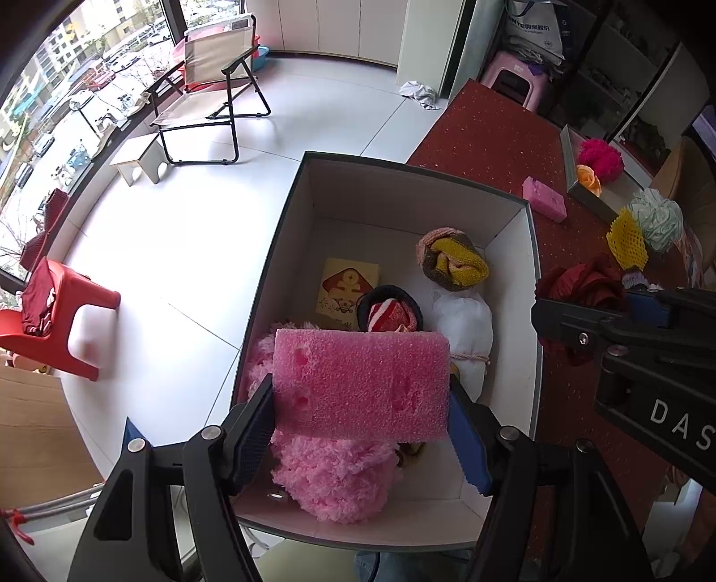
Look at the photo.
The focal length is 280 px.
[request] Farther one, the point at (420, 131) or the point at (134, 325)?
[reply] point at (420, 131)
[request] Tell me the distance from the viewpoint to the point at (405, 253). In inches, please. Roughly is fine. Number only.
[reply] 11
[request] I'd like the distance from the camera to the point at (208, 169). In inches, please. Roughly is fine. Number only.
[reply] 39
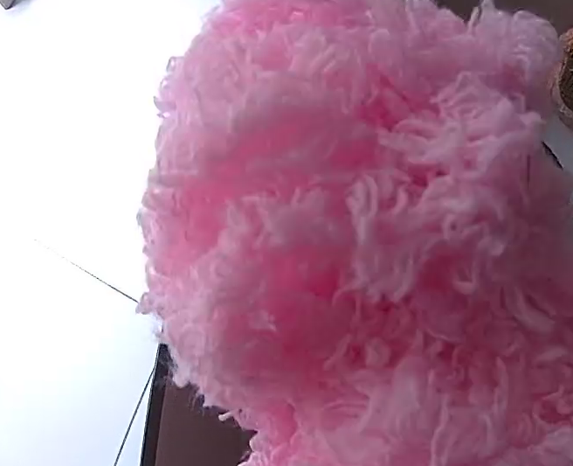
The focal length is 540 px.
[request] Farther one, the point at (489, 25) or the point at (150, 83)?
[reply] point at (150, 83)
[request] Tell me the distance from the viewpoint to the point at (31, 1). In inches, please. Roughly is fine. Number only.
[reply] 46
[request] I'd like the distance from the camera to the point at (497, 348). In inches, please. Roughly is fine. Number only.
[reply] 2
